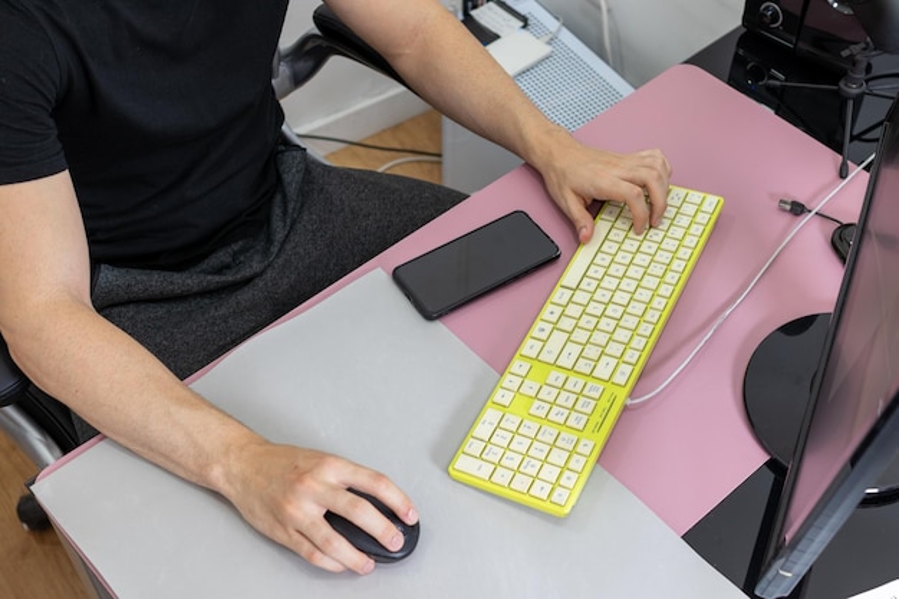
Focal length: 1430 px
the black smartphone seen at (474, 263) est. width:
0.06 metres
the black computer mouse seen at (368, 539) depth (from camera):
1.22 metres
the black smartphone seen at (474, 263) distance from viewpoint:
1.44 metres
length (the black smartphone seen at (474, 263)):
0.15 metres
